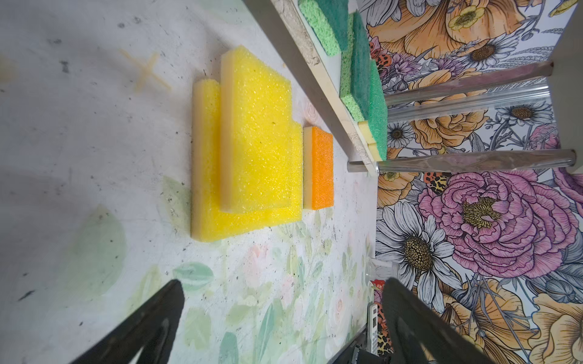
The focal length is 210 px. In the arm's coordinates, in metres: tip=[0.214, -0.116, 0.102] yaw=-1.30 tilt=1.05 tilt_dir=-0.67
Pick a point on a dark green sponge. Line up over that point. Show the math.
Dark green sponge: pixel (325, 13)
Where the gripper would land: (173, 256)
Offset right in the image ≈ 0.082 m
Offset up in the image ≈ 0.189 m
Image right, in the arm's axes = (cos(yaw), sin(yaw)) = (cos(-1.30), sin(-1.30)) = (0.267, -0.964)
Image up, in the arm's axes = (-sin(yaw), cos(yaw)) = (0.964, 0.267)
Move = offset right × image right + offset up × image up = 0.082 × (0.267, -0.964) + 0.189 × (0.964, 0.267) = (0.204, -0.029) m
Goal = tip + move = (0.214, -0.116) + (0.204, -0.029) = (0.418, -0.145) m
Distance to move = √(0.204² + (-0.029)²) = 0.206 m
Lined up already (within 0.02 m)? 0.206 ≥ 0.02, so no
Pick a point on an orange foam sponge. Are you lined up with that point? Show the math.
Orange foam sponge: pixel (318, 149)
Where the gripper would land: (173, 256)
Offset right in the image ≈ 0.202 m
Offset up in the image ≈ 0.102 m
Image right, in the arm's axes = (cos(yaw), sin(yaw)) = (cos(-1.30), sin(-1.30)) = (0.267, -0.964)
Image up, in the arm's axes = (-sin(yaw), cos(yaw)) = (0.964, 0.267)
Move = offset right × image right + offset up × image up = 0.202 × (0.267, -0.964) + 0.102 × (0.964, 0.267) = (0.152, -0.167) m
Goal = tip + move = (0.214, -0.116) + (0.152, -0.167) = (0.366, -0.283) m
Distance to move = √(0.152² + (-0.167)²) = 0.226 m
Lined up (within 0.02 m)? 0.226 ≥ 0.02, so no
